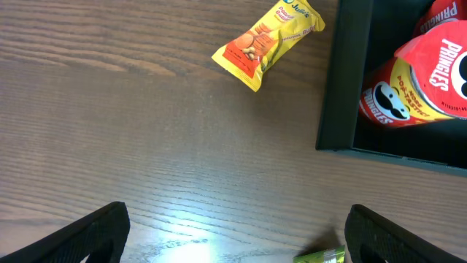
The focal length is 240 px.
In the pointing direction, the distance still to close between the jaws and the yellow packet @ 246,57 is 19.0 centimeters.
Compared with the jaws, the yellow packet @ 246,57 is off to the right.
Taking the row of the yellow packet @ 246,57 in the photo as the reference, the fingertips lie below it.
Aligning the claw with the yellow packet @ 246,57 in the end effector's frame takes 1.3 centimeters to the right and 3.2 centimeters up.
